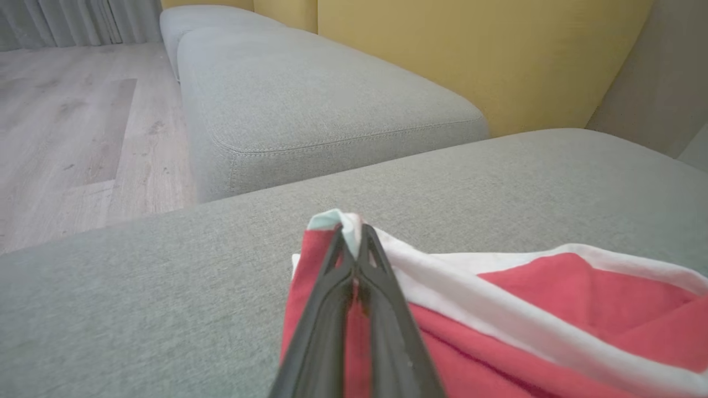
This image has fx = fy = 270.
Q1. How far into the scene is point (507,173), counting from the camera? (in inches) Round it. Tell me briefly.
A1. It's 11 inches away.

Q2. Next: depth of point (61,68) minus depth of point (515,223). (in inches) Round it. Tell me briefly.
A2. Roughly 59 inches farther from the camera.

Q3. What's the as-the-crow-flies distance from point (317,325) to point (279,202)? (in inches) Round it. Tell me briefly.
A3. Estimated: 6 inches.

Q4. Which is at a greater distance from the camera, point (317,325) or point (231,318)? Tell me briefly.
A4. Point (231,318) lies farther out.

